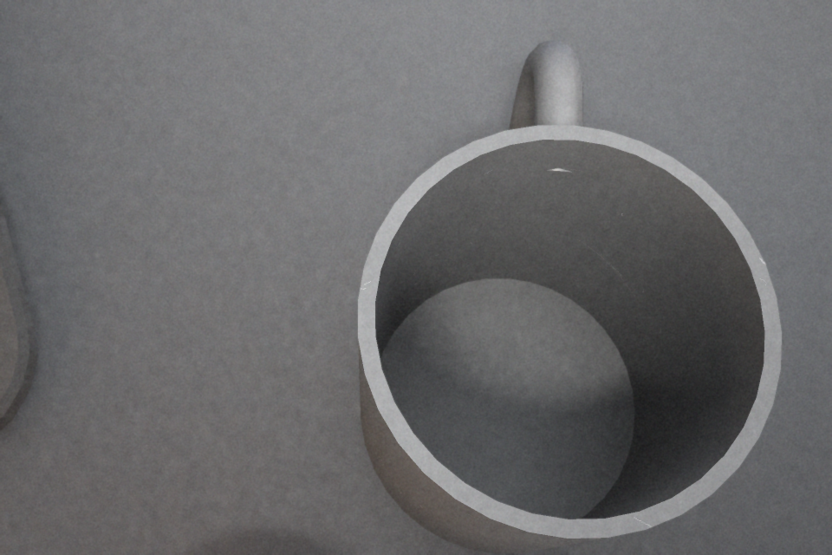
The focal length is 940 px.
Q: how far away is the mug at (561, 333) from the camera in this shot
(A) 248 millimeters
(B) 145 millimeters
(C) 85 millimeters
(D) 50 millimeters
A: (A)
Q: Say which is more distant from the camera: pixel (553, 466) or pixel (546, 52).
(A) pixel (553, 466)
(B) pixel (546, 52)
A: (A)
Q: pixel (524, 283) further than 100 millimeters from cam
(A) No
(B) Yes
A: (B)
Q: depth of pixel (774, 3)
(A) 600 millimeters
(B) 288 millimeters
A: (B)
Q: Tell me the distance from the viewpoint to pixel (601, 482).
(A) 400 millimeters
(B) 237 millimeters
A: (B)
Q: In this picture, how far from the camera is pixel (523, 236)?
(A) 221 millimeters
(B) 404 millimeters
A: (A)
Q: What is the true 3D distance from pixel (523, 236) to the mug at (561, 333)?
(A) 17 millimeters
(B) 39 millimeters
(C) 26 millimeters
A: (B)
Q: Depth estimate for pixel (366, 105), please.
(A) 392 millimeters
(B) 271 millimeters
(C) 187 millimeters
(D) 567 millimeters
A: (B)
